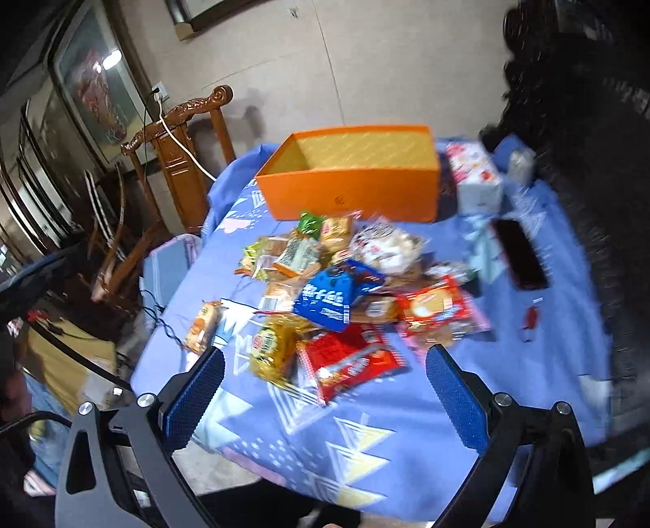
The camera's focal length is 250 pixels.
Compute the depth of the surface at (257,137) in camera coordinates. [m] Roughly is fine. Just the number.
0.75
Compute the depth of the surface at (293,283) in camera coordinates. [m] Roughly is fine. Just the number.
0.35
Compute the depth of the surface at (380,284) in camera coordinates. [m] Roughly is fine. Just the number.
0.31
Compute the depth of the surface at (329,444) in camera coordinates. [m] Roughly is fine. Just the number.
0.25
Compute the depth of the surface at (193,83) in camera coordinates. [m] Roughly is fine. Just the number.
0.58
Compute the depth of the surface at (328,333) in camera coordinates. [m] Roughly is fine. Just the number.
0.32
